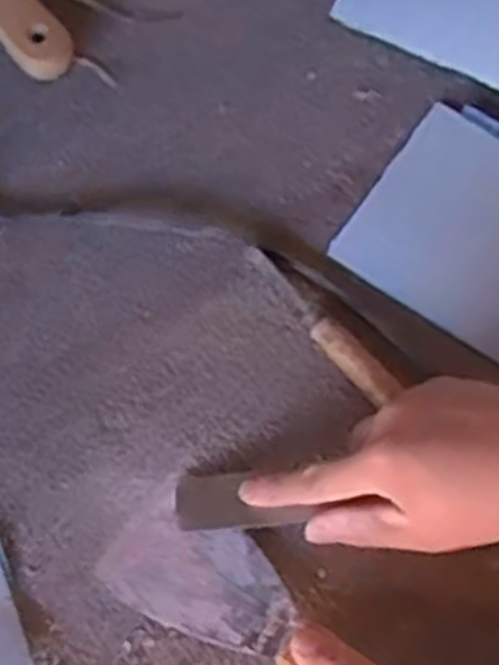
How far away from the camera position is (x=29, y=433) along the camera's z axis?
46.2 centimetres

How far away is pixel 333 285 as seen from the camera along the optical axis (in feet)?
1.68

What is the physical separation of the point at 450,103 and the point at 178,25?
0.16m

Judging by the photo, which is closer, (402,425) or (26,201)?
(402,425)

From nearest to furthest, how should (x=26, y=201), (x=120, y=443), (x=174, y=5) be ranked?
1. (x=120, y=443)
2. (x=26, y=201)
3. (x=174, y=5)

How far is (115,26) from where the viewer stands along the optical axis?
1.861 feet

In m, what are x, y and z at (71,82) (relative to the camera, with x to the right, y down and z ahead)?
(-0.099, -0.134, 0.549)

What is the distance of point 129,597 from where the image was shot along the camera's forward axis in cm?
43.2

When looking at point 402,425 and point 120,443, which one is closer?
point 402,425

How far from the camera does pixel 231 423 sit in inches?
18.80

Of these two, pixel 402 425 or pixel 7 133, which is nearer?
pixel 402 425

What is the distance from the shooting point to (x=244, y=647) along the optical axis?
0.42 m

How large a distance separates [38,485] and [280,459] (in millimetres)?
119

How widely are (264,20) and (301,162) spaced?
0.09m

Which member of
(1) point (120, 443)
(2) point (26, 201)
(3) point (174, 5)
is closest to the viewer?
(1) point (120, 443)

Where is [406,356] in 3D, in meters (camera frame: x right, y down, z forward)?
(0.079, 0.013, 0.497)

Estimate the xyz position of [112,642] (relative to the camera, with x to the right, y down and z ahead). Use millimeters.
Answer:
(-63, 143, 425)

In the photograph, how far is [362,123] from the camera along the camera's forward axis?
56.1 centimetres

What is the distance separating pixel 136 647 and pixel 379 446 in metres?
0.15

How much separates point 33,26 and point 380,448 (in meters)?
0.30

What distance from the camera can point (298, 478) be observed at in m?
0.43

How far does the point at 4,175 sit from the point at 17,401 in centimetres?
12.8

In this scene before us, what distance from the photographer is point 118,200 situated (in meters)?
0.52
